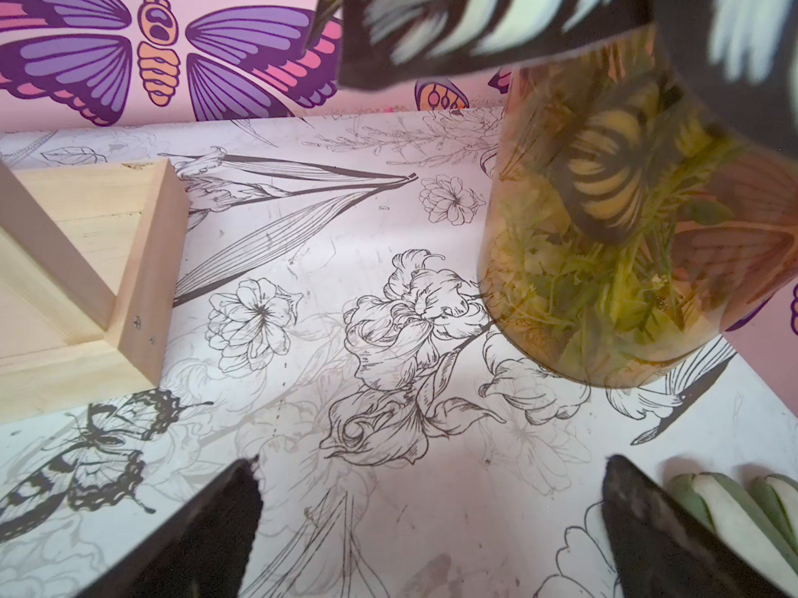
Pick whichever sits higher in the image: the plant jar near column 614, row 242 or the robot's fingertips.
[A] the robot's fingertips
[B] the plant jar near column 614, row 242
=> [B] the plant jar near column 614, row 242
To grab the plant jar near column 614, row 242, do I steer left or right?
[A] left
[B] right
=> [B] right
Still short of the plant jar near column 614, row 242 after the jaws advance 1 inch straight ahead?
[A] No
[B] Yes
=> [B] Yes
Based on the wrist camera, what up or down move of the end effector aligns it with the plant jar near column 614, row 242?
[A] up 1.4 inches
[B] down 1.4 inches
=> [A] up 1.4 inches
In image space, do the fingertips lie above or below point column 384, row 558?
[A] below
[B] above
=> [B] above
